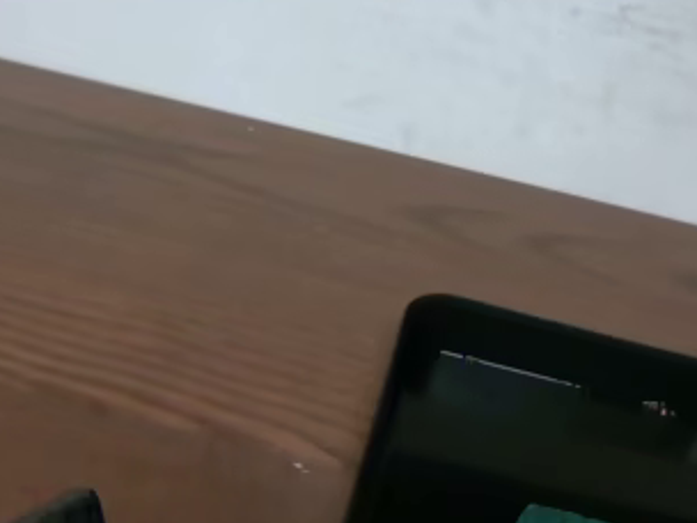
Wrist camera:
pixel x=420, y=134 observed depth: 59.7 cm
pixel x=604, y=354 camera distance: 35.2 cm
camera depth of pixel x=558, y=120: 56.8 cm
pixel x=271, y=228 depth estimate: 47.7 cm
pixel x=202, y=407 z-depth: 33.6 cm
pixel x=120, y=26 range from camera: 60.7 cm
